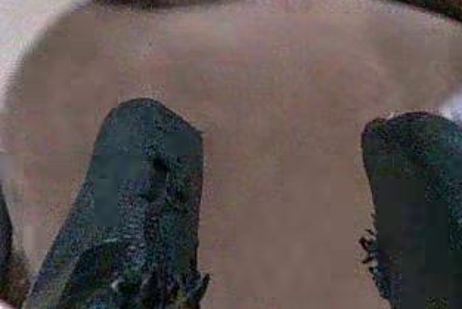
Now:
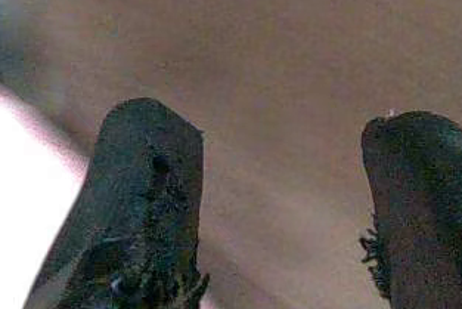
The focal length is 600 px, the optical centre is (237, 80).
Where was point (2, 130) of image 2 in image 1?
out of view
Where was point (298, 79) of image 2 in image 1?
out of view
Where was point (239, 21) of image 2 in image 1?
hidden
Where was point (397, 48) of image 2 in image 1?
[303, 291]
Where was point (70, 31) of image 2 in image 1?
hidden
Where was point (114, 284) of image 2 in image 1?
on the gripper
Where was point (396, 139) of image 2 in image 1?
on the gripper
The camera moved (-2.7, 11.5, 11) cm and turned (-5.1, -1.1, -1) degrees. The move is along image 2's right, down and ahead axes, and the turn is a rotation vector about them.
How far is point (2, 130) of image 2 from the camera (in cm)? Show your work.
In image 1: out of view, so can't triangulate
Depth ≈ 29.1 cm
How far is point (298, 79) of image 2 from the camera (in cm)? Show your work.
In image 1: out of view, so can't triangulate
Depth ≈ 27.0 cm
